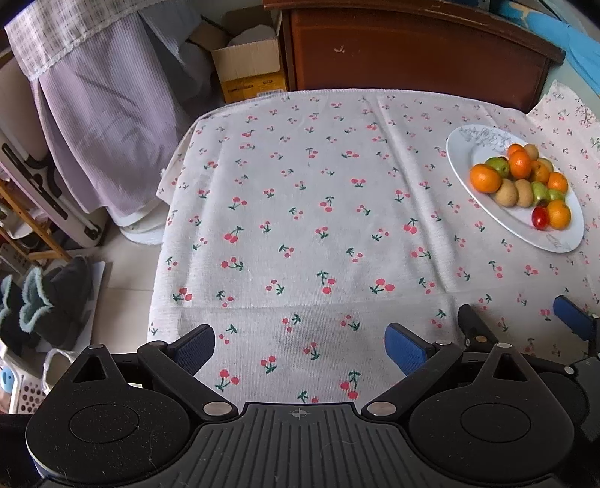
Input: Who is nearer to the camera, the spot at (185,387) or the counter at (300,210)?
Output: The spot at (185,387).
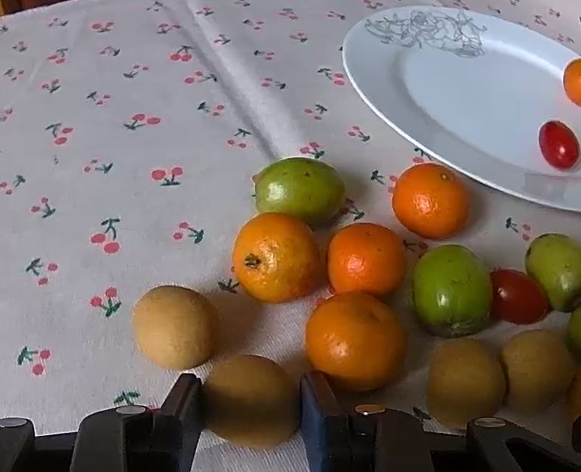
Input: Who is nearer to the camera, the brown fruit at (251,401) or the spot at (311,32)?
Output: The brown fruit at (251,401).
